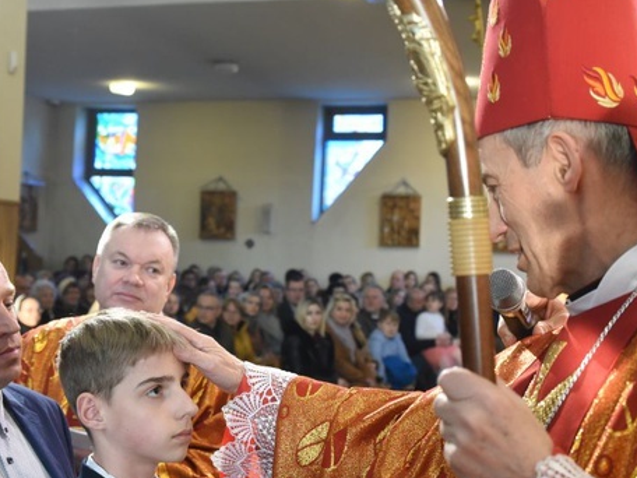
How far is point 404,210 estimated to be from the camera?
55.6ft

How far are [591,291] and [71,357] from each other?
3.49 ft

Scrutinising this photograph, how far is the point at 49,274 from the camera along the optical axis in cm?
1386

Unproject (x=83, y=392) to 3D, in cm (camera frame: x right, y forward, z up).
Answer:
(-48, 217, -31)

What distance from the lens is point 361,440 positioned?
206 centimetres

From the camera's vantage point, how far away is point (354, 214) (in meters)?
17.2

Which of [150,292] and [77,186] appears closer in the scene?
[150,292]

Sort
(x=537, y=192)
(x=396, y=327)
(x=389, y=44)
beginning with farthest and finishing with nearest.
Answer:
(x=389, y=44) > (x=396, y=327) > (x=537, y=192)

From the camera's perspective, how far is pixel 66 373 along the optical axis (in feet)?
7.27

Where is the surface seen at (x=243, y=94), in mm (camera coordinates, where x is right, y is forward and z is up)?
(-1180, 16878, 2281)

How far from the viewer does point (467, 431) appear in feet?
4.64

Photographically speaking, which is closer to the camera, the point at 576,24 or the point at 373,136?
the point at 576,24

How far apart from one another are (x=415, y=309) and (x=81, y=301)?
141 inches

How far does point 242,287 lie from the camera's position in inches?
545

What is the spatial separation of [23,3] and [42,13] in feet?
9.39

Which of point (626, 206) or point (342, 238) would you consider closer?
point (626, 206)

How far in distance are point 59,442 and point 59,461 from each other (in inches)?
2.9

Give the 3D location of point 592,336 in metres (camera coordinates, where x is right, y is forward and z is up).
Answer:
(0.44, 1.75, -0.16)

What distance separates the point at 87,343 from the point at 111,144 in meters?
16.9

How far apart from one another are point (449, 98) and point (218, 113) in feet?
53.8

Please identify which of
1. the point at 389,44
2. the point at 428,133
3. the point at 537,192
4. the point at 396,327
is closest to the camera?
the point at 537,192

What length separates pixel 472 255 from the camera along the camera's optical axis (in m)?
1.50

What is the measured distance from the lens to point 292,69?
14.5m
